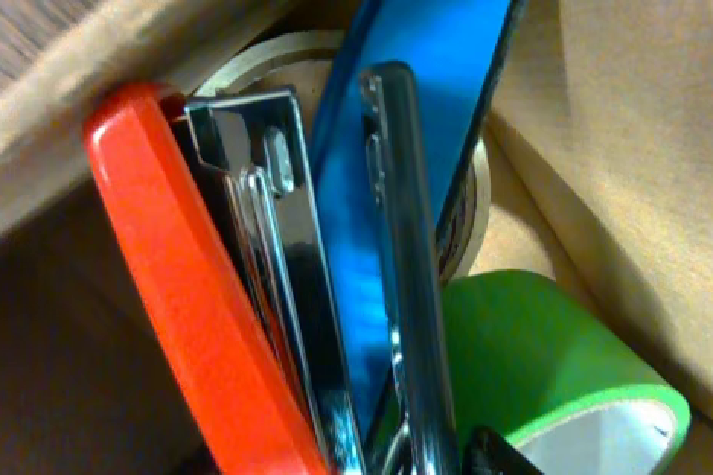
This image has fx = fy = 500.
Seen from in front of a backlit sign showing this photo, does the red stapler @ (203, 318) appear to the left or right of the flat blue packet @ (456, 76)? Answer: Left.
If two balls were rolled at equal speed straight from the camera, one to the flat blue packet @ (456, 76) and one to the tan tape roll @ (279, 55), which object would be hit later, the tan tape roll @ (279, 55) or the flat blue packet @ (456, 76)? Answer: The tan tape roll.
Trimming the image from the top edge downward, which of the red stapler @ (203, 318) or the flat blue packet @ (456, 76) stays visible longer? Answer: The red stapler.
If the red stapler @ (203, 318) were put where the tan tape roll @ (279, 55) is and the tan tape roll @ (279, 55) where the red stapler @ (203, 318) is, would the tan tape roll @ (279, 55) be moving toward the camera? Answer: Yes.
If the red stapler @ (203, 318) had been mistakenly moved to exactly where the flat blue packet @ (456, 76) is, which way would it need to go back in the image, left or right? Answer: Left.
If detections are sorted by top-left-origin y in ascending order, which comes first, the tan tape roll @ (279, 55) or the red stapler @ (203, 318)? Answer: The tan tape roll.
